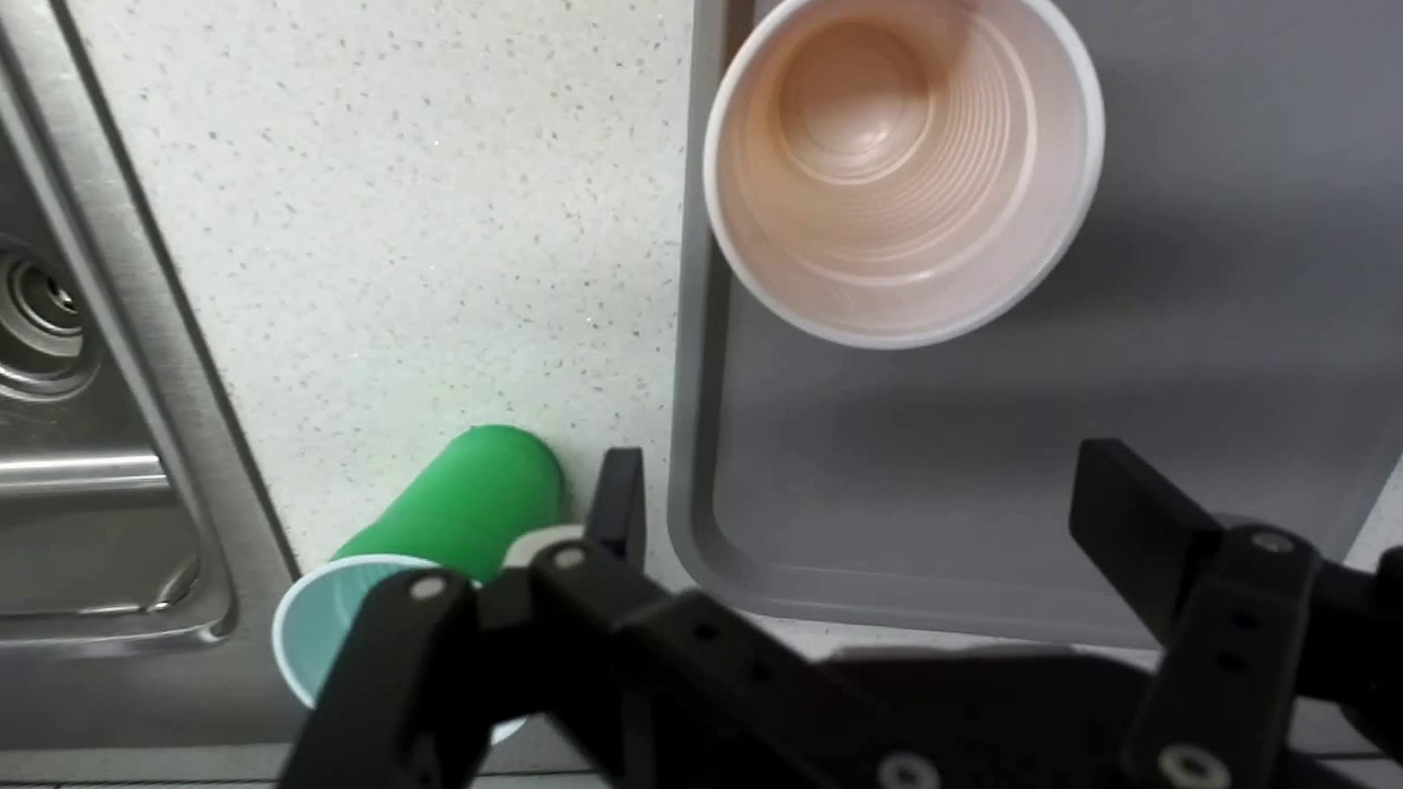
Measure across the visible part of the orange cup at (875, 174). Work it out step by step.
Physical size: about 9.2 cm
Opposite edges: (704, 174), (1099, 174)
Size in pixels = 1099 - 704 = 395 px
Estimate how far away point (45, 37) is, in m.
0.301
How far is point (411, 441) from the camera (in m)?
0.375
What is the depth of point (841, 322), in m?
0.213
